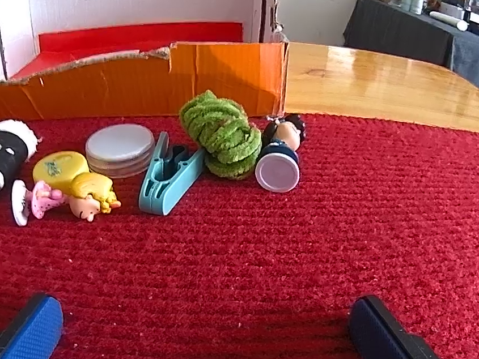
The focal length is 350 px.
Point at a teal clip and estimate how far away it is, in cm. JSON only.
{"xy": [173, 170], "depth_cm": 16.9}
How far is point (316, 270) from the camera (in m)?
0.13
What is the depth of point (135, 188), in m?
0.17
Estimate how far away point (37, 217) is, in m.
0.15
